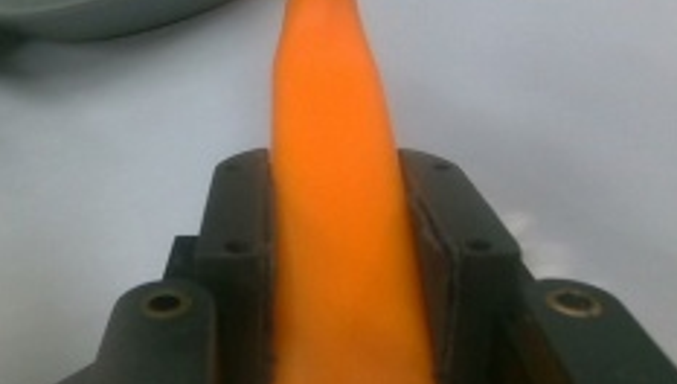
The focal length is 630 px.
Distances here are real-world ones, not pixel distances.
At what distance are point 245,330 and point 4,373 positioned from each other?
0.421 ft

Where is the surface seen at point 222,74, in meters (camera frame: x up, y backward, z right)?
(0.043, -0.227, -0.043)

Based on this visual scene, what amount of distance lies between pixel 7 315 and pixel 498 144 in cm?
15.3

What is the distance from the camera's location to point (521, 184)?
17.6 cm

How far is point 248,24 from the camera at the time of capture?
0.24m

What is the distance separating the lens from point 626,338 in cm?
6.6

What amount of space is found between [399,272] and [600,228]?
0.315ft

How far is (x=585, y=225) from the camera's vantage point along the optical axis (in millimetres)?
166

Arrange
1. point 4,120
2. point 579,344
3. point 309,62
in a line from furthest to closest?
point 4,120 → point 309,62 → point 579,344

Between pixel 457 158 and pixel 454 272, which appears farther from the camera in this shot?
pixel 457 158

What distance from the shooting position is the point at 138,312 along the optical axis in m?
0.07

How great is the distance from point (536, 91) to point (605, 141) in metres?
0.03

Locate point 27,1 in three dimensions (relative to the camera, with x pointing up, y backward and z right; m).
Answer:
(0.089, -0.277, -0.145)

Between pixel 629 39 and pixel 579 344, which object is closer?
pixel 579 344

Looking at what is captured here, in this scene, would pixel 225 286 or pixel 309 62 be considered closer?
pixel 225 286

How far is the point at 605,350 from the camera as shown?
0.211 feet

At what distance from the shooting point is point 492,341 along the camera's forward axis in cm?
7.9

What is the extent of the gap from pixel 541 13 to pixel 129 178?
0.485ft

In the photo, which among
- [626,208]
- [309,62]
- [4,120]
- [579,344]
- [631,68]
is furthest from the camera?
[4,120]

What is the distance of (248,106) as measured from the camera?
0.21 meters

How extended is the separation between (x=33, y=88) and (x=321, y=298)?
210mm

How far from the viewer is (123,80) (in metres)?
0.24

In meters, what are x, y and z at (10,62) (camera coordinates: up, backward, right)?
(0.056, -0.259, -0.143)
